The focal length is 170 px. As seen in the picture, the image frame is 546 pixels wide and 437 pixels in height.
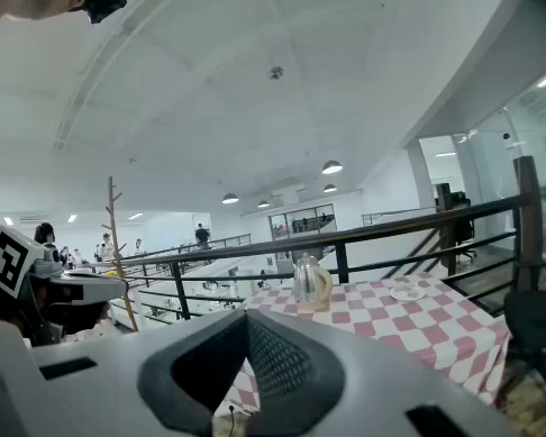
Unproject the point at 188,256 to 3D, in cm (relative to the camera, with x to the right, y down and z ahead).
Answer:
(-72.8, 32.8, 132.0)

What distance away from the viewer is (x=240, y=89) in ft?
8.71

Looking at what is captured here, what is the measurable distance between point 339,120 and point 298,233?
4.36 meters

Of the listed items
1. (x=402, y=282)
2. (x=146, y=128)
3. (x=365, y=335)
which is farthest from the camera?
(x=146, y=128)

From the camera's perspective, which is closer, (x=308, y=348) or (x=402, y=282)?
(x=308, y=348)

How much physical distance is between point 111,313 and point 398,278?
3.82 metres

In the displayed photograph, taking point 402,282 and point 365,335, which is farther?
point 402,282

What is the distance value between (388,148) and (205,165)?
14.909ft

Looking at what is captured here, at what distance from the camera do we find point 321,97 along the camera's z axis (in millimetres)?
3115

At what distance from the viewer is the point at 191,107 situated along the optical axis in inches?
105.18

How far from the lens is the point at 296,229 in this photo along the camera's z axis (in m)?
6.96

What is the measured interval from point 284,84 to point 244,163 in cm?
265.1

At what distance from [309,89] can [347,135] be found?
1972 millimetres

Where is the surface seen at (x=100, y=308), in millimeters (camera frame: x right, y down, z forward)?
(-227, 119, 139)

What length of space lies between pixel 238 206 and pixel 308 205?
9.556 ft

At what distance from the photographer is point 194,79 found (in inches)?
84.24

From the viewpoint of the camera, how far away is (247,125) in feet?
11.83

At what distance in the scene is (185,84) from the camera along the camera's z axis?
7.117 ft

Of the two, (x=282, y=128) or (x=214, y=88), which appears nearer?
(x=214, y=88)

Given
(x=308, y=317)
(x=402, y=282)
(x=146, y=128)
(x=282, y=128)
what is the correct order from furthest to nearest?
1. (x=282, y=128)
2. (x=146, y=128)
3. (x=402, y=282)
4. (x=308, y=317)

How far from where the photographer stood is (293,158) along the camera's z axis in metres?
5.26

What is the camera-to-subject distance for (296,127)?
3949 millimetres

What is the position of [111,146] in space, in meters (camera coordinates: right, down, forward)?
(-3.415, -1.654, 2.575)
